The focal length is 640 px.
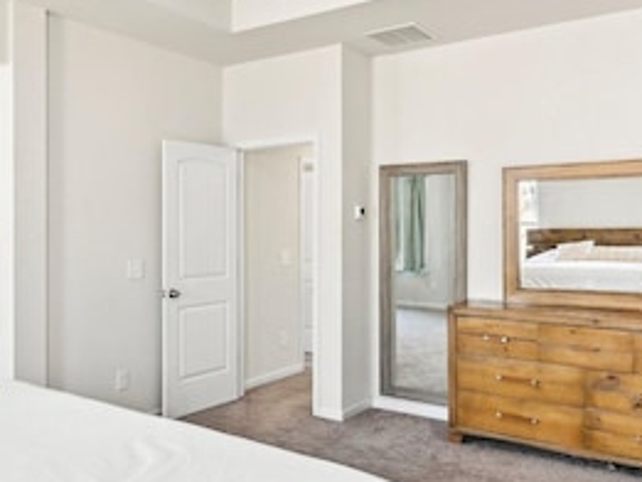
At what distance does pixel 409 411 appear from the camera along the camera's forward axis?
15.2 feet

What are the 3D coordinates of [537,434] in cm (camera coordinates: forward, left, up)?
(373, -121, -109)

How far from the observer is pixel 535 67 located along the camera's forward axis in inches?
163

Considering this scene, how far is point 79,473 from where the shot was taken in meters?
1.58

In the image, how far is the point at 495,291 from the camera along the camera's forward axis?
14.1 feet

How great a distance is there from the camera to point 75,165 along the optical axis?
3885 mm

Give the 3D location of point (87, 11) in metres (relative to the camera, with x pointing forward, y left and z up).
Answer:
(3.63, 1.36, 1.34)

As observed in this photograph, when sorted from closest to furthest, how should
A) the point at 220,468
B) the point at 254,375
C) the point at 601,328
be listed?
1. the point at 220,468
2. the point at 601,328
3. the point at 254,375

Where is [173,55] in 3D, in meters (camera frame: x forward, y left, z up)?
(4.56, 1.08, 1.34)

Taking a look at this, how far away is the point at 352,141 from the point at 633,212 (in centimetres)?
182

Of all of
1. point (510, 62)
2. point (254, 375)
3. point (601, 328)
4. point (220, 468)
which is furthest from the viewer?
point (254, 375)

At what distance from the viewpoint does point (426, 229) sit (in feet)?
15.0

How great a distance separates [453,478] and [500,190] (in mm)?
1831

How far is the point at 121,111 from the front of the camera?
417cm

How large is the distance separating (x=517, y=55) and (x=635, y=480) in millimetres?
2568

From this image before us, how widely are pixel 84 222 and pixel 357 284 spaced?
1913 mm

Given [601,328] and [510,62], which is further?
[510,62]

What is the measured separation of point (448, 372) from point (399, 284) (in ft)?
2.85

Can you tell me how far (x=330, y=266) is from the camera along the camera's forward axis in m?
4.49

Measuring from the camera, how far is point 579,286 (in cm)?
400

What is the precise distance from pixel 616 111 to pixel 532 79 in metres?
0.54

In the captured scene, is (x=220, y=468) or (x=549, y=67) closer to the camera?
(x=220, y=468)

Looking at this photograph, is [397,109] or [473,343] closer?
[473,343]
